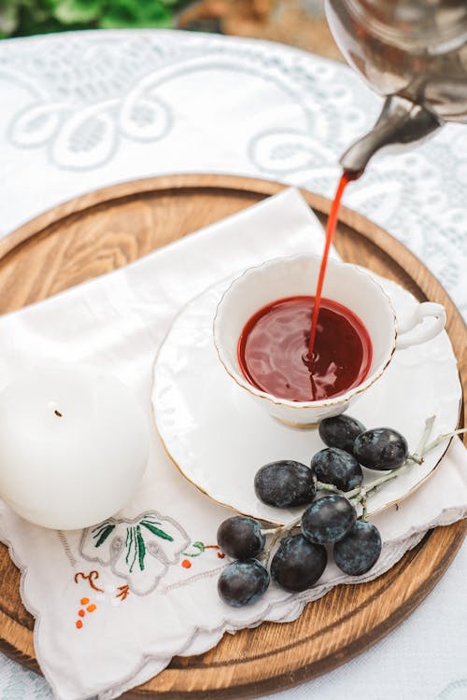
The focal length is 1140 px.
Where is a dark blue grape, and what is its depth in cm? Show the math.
Location: (285, 483)
Endpoints: (255, 483), (315, 484)
Apparent size = sqrt((315 - 255)**2 + (484 - 483)**2) = 60 px
Physical size ~ 2.6 cm
Distance = focal length * physical size / apparent size = 1140 * 2.6 / 60 = 49.4 cm
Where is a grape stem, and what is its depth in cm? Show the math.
Location: (371, 486)
Endpoints: (262, 555), (466, 428)
Apparent size = sqrt((466 - 262)**2 + (555 - 428)**2) = 240 px
Physical size ~ 10.7 cm
Distance = focal length * physical size / apparent size = 1140 * 10.7 / 240 = 50.8 cm
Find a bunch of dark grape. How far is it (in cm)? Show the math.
Location: (317, 516)
Endpoints: (227, 602), (391, 428)
Apparent size = sqrt((391 - 227)**2 + (602 - 428)**2) = 239 px
Physical size ~ 10.5 cm
Distance = focal length * physical size / apparent size = 1140 * 10.5 / 239 = 50.1 cm
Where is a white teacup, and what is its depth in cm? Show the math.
Location: (335, 290)
Endpoints: (214, 324), (444, 326)
Apparent size = sqrt((444 - 214)**2 + (326 - 324)**2) = 230 px
Physical size ~ 10.9 cm
Distance = focal length * physical size / apparent size = 1140 * 10.9 / 230 = 54.0 cm
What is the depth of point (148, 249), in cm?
63.0
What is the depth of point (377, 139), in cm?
46.7
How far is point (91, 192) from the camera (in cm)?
64.7
